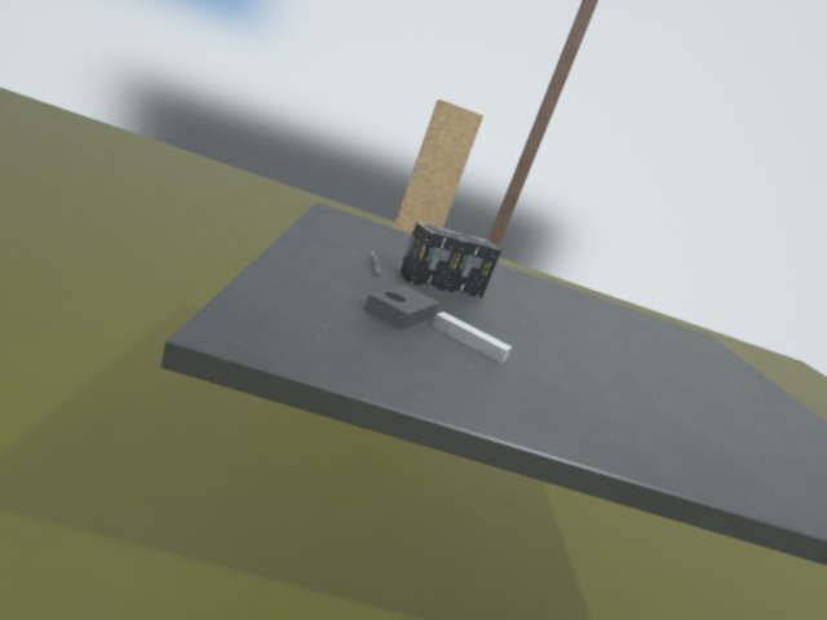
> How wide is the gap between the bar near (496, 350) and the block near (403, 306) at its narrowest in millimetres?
15 mm
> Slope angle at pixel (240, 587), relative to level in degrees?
0°
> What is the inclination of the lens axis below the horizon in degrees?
18°
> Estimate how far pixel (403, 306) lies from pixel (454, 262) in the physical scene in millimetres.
228 mm
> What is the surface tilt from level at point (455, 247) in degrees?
90°
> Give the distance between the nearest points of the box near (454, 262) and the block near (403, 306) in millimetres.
92 mm
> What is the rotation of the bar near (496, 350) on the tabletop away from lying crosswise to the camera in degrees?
30°
